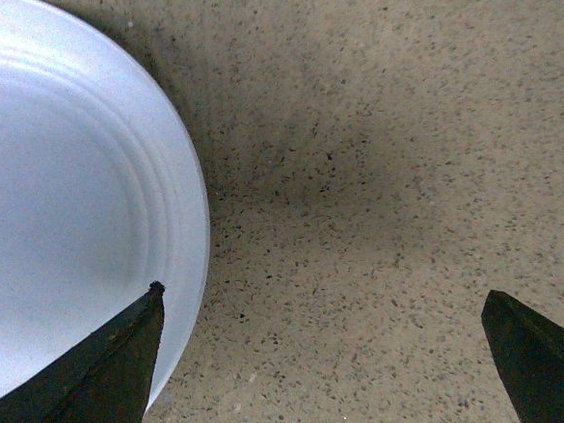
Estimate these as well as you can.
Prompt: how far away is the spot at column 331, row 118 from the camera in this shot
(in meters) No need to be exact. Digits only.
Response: 0.22

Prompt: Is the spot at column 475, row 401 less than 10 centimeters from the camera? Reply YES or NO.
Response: NO

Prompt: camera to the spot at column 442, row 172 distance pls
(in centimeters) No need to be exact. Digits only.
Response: 22

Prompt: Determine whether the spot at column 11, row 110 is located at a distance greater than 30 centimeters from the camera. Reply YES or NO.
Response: NO

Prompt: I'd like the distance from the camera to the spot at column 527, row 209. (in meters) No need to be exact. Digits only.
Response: 0.22

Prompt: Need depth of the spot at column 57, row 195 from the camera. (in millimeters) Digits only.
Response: 179

